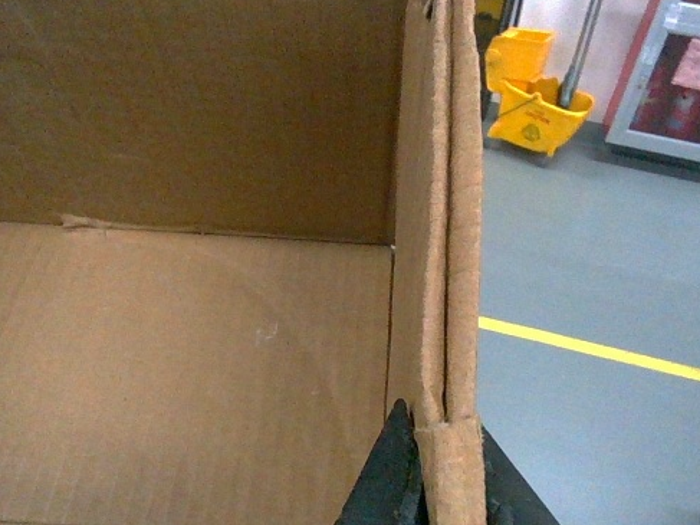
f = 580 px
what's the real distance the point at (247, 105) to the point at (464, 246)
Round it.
6 in
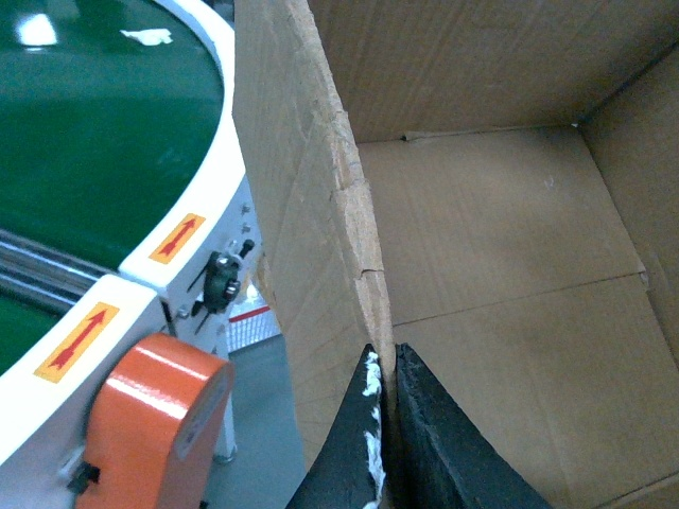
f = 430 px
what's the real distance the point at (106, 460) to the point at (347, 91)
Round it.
15 in
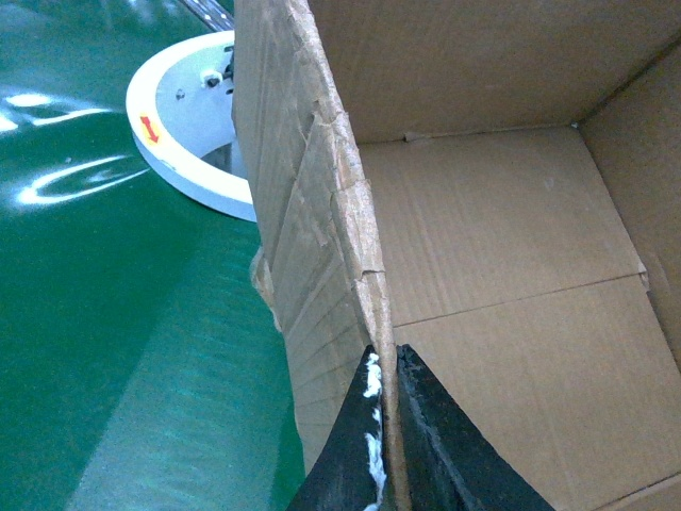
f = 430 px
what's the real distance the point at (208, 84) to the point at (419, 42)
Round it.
25 in
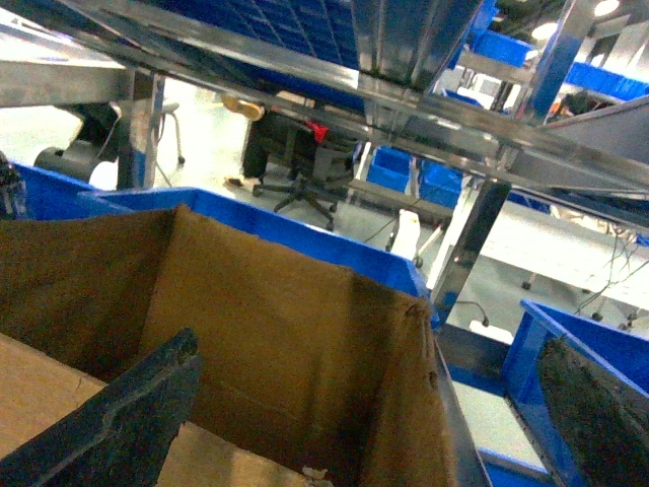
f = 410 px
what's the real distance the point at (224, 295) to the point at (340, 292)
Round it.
5 in
